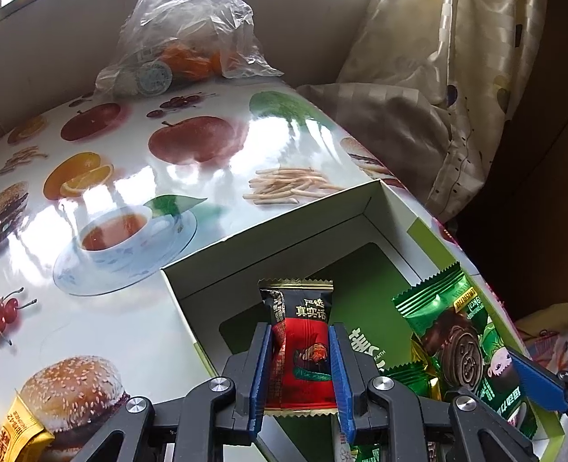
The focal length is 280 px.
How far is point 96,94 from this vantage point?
26.9 centimetres

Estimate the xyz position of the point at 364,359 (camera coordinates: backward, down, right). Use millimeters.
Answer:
(-88, 45, 29)

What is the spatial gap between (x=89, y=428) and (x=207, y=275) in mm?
111

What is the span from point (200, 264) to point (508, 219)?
2.736 feet

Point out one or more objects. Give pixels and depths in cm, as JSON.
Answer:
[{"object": "curtain", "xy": [448, 71], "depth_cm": 35.6}, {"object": "fruit-print tablecloth", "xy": [119, 152], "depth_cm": 21.9}]

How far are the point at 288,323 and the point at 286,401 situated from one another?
33mm

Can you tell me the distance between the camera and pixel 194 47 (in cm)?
27.0

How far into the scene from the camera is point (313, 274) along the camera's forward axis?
0.164 meters

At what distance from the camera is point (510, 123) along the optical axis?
42.6 cm

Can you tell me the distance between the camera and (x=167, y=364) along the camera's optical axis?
0.398ft

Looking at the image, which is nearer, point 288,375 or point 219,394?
point 219,394

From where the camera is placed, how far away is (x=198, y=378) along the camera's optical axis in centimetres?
12.0

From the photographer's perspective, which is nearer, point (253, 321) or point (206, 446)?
point (206, 446)

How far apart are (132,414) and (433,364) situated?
4.87 inches

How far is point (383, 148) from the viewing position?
472 millimetres

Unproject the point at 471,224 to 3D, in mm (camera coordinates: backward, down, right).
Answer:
(-683, -32, 550)

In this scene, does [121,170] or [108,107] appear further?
[108,107]

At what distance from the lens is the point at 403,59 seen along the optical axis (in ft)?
1.535
